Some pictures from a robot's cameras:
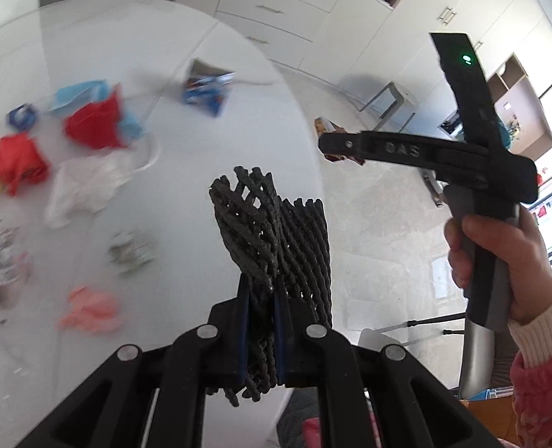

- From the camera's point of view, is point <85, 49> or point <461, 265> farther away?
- point <85, 49>
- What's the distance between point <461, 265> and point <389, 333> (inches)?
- 51.9 inches
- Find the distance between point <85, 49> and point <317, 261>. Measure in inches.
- 20.3 inches
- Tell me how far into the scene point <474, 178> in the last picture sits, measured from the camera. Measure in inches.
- 4.2 inches
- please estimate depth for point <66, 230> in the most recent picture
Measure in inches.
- 6.9 inches
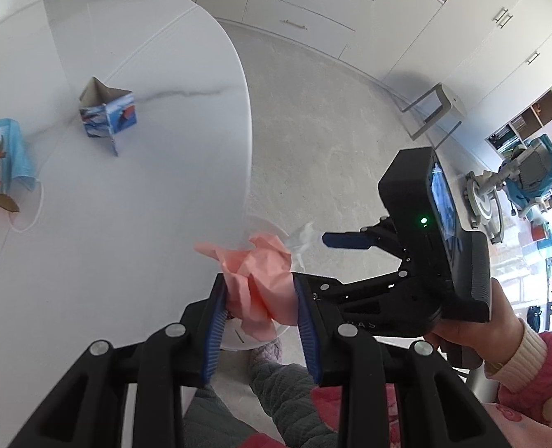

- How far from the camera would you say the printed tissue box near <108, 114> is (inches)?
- 7.3 inches
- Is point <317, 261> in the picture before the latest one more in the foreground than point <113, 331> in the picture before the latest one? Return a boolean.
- true
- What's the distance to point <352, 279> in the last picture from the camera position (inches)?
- 43.0 inches
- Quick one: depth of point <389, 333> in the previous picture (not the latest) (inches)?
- 47.8 inches
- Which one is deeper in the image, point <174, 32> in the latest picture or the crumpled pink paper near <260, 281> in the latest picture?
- point <174, 32> in the latest picture
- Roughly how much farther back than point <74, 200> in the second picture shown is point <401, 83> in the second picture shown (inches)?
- 55.9 inches
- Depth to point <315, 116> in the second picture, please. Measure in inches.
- 53.4 inches
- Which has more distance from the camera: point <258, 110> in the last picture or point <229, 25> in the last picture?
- point <229, 25> in the last picture
